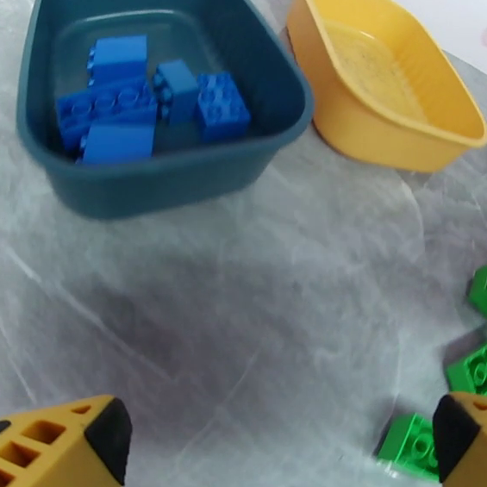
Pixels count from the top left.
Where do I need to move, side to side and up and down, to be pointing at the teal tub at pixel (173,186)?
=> 55 millimeters to the left, 30 millimeters up
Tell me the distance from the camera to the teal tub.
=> Roughly 168 millimeters
